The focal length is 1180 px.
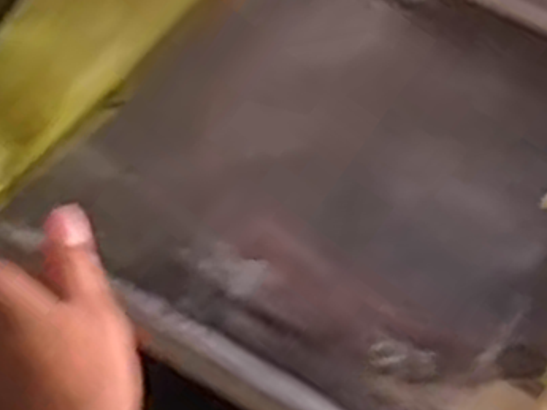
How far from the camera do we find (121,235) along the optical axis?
55.1 centimetres

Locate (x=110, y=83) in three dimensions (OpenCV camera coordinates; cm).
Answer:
(-7.7, -5.8, 55.2)

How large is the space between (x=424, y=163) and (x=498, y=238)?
0.047 meters

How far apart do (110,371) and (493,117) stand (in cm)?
24.1

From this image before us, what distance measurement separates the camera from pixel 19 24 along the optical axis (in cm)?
53.6

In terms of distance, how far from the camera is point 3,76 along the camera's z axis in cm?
52.8

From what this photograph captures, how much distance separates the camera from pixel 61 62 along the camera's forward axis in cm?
54.9

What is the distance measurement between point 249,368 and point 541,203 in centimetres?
15.6

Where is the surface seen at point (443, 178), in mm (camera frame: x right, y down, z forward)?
(76, -12, 547)

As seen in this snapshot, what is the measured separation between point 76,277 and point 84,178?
11.5 centimetres

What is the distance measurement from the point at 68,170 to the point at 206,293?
8.9cm

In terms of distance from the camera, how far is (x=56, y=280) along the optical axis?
438mm

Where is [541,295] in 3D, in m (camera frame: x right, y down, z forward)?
(0.116, 0.039, 0.532)

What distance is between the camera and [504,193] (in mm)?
546

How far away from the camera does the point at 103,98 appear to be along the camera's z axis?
548mm

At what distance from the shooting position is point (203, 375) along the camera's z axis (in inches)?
17.70

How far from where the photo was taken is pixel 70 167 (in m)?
0.540

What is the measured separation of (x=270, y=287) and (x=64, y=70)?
0.142 meters
